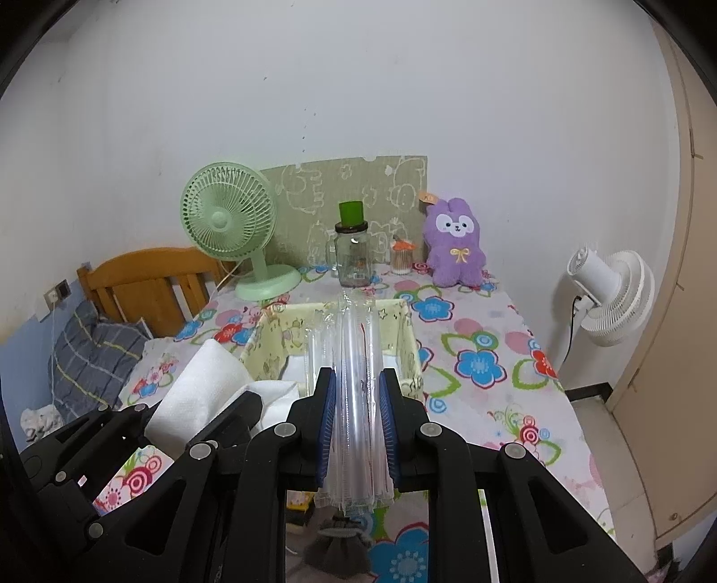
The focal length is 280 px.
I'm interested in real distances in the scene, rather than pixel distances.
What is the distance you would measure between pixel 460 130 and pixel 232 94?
59.3cm

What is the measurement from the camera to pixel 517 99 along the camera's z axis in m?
0.459

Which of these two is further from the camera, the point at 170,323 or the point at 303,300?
the point at 170,323

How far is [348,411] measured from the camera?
12.7 cm

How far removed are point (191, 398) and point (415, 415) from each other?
0.327 ft

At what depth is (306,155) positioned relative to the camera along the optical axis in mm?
605

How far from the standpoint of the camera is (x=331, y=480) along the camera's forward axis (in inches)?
4.23

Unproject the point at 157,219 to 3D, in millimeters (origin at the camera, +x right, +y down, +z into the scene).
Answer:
(-657, -288, 702)

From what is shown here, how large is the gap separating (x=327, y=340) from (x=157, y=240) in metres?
0.912

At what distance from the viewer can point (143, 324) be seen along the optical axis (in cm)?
86.0

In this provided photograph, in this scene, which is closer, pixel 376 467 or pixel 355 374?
pixel 376 467

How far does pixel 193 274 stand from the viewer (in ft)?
2.512

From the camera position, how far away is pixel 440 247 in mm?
578

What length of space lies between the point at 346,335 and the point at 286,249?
64.0 cm

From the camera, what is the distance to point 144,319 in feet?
2.908

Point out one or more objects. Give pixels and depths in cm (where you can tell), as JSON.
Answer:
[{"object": "white fan", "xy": [614, 296]}, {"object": "floral tablecloth", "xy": [484, 359], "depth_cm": 38.5}]

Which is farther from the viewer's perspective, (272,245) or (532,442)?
(272,245)

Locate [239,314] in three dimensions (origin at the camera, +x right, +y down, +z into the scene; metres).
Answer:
(-0.254, 0.015, 0.564)
